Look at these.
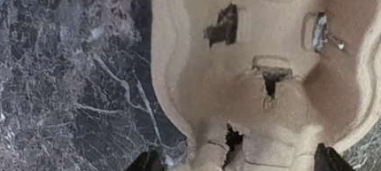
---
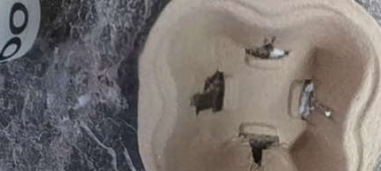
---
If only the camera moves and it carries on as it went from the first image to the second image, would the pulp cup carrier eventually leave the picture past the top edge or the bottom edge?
The bottom edge

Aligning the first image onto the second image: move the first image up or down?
Down

